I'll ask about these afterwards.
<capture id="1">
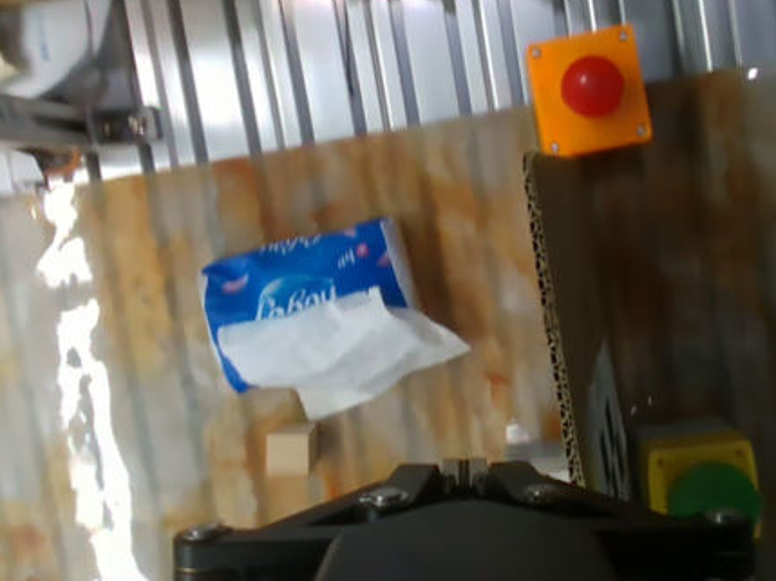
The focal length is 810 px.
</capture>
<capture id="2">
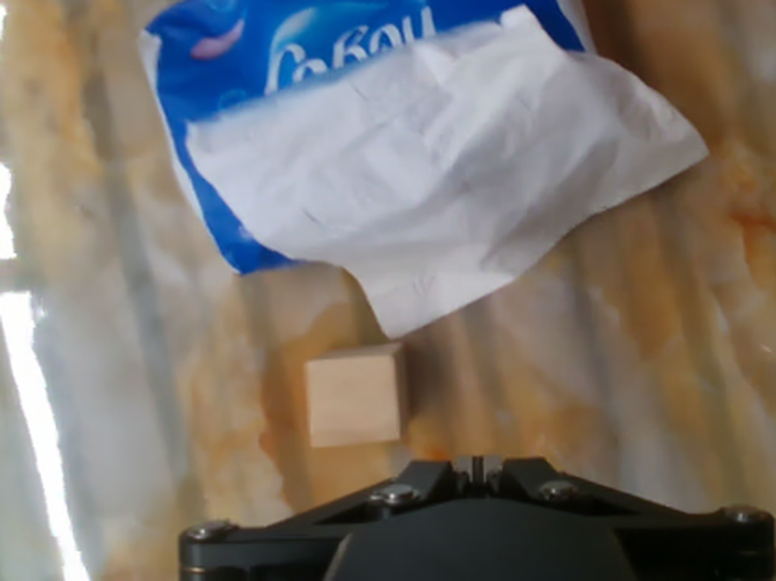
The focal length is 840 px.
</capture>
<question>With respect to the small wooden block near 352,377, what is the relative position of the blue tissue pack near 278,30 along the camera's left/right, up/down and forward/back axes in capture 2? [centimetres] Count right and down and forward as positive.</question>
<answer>[-2.1, -11.3, -1.8]</answer>
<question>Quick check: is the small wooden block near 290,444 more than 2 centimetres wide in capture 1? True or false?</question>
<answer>True</answer>
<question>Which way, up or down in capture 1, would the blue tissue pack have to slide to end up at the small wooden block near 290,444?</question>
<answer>down</answer>
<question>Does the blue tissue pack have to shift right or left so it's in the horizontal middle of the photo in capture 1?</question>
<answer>right</answer>
